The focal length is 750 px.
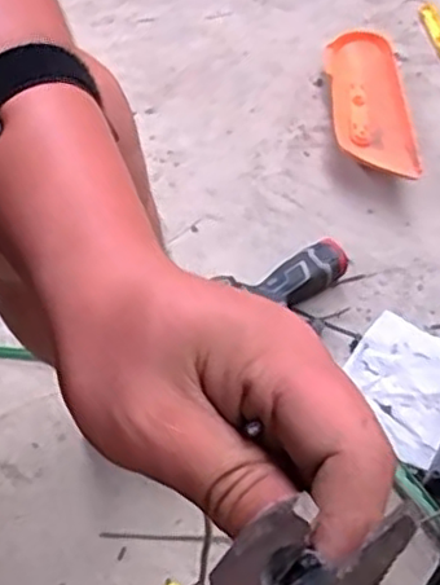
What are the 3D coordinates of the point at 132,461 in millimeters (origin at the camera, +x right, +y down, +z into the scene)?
(-26, 50, 217)

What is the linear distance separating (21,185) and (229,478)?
13.6 centimetres

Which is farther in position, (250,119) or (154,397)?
(250,119)

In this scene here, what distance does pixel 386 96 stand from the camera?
4.027 feet

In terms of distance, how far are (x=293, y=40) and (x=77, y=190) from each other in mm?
1184

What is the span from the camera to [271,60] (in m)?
1.349

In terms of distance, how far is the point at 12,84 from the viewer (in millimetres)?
287

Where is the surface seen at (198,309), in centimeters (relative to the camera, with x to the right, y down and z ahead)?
(-0.6, 0.5, 21.7)

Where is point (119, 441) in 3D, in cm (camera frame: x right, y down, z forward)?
(-2.9, 4.3, 21.4)

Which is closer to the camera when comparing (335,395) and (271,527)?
(271,527)

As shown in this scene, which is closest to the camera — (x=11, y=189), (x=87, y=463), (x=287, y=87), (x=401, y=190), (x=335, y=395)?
(x=335, y=395)

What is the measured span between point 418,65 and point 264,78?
0.273m

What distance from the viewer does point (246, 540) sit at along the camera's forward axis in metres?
0.172

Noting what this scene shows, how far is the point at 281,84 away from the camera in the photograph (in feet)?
4.271

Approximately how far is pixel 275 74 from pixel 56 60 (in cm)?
107.2

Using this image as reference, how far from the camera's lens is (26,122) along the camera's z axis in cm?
28.1

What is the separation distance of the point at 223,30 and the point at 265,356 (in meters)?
1.273

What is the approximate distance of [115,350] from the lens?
22.0cm

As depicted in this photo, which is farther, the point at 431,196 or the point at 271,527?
the point at 431,196

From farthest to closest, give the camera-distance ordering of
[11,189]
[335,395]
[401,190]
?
[401,190], [11,189], [335,395]

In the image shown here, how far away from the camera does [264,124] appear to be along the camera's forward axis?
1228mm

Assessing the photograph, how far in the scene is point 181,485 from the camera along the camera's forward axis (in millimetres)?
213

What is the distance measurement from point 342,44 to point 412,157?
1.036ft
